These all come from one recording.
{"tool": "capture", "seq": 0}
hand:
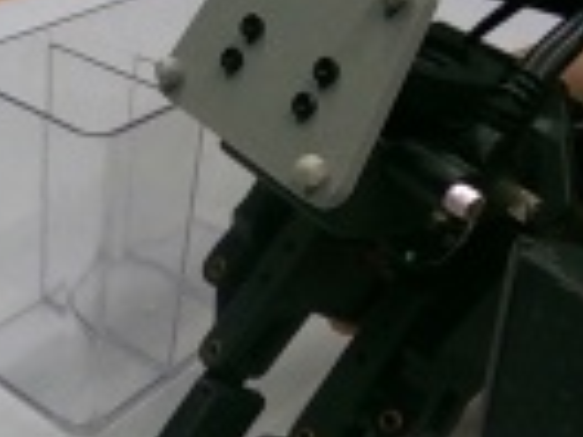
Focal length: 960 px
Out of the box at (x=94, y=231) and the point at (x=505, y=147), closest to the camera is the point at (x=505, y=147).
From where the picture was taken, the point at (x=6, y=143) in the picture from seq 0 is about 24.6 cm away.
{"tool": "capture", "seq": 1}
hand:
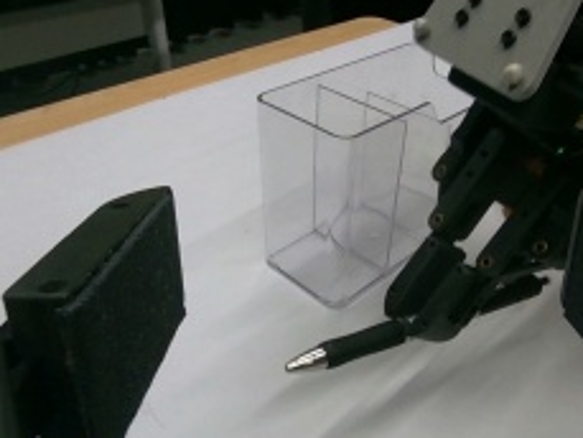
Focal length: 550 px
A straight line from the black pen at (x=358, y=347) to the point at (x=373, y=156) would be 8.7 cm long.
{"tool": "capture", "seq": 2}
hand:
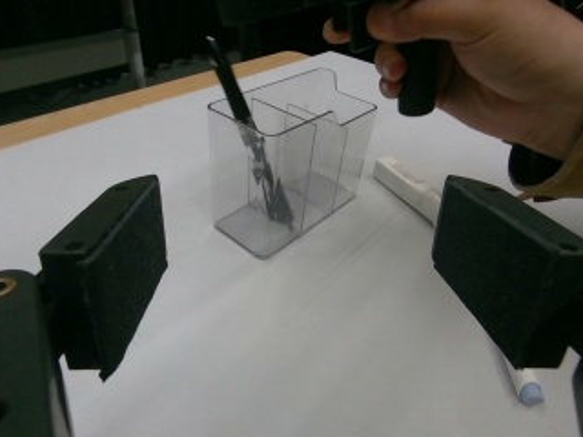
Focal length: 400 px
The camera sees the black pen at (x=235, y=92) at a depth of 26.3 cm.
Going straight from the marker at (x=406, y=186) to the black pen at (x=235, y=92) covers 17.6 cm.
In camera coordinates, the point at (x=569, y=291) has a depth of 7.8 cm.
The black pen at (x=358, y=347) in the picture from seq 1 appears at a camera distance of 22.4 cm.
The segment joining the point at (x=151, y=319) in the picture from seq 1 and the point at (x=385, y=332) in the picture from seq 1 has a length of 15.3 cm.
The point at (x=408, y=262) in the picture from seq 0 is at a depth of 22.1 cm.
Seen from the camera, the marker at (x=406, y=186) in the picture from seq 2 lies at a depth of 35.4 cm.
